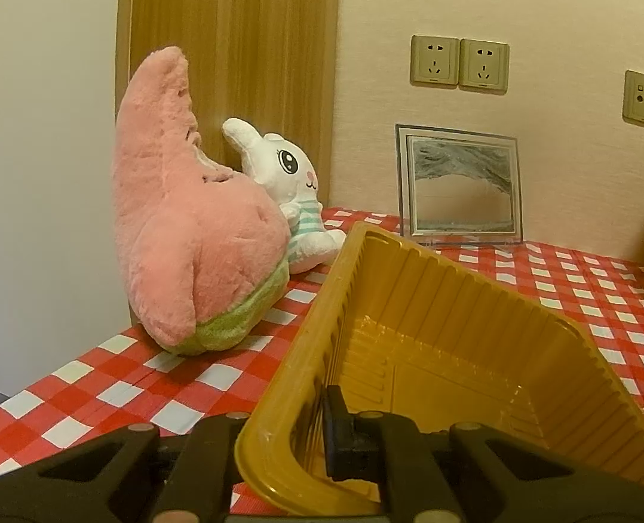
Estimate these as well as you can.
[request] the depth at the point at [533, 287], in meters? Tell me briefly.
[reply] Along the camera's viewing axis, the point at [533, 287] is 0.522 meters out.
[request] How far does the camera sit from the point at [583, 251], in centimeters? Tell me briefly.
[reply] The point at [583, 251] appears at a camera distance of 68.9 centimeters.
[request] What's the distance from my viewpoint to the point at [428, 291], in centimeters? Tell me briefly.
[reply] The z-distance from the camera to the point at [428, 291] is 32.4 centimeters.
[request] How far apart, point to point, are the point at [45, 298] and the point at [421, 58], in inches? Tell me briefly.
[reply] The point at [45, 298] and the point at [421, 58] are 26.9 inches apart.
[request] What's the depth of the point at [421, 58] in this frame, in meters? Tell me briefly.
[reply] The estimated depth of the point at [421, 58] from the camera is 0.700 meters.
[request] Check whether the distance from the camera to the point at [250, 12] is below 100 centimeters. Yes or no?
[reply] yes
